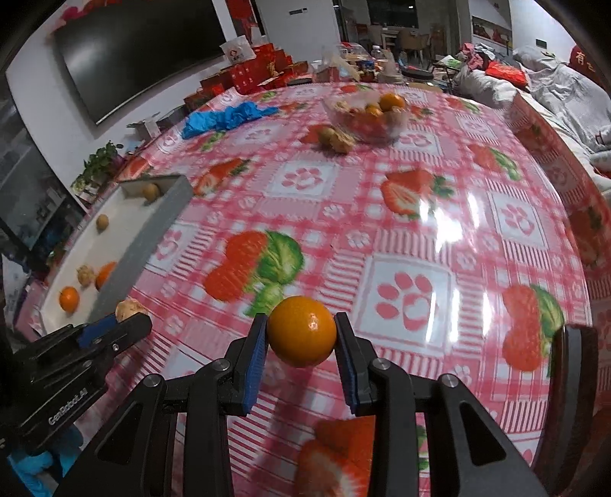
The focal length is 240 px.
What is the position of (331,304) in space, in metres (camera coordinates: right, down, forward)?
(0.023, 0.031, 0.166)

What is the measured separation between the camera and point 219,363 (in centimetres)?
7.4

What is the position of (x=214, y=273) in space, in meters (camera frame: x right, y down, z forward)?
(-0.078, 0.011, 0.204)

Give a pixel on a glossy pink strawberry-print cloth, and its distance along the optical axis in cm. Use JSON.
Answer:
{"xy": [401, 237], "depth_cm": 18.6}

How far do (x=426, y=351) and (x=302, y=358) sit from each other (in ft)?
0.302

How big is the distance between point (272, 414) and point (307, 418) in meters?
0.023

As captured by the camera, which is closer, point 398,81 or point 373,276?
point 373,276

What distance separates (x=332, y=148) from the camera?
28.6 centimetres

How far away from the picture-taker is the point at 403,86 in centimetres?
41.4

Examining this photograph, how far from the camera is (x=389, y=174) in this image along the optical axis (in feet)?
0.774

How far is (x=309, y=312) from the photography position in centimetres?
10.1

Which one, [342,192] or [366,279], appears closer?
[366,279]

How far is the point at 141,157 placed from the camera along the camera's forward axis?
0.377m

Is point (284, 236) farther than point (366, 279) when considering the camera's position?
Yes

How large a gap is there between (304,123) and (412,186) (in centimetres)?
23.3

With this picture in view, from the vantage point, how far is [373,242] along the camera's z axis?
189 millimetres

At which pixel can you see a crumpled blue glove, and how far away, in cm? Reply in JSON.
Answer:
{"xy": [223, 119], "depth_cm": 43.3}

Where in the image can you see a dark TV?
(141, 50)

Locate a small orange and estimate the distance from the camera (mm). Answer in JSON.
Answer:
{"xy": [301, 331], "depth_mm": 96}

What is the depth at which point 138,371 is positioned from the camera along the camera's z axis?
0.159m

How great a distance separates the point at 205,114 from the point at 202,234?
0.419 meters
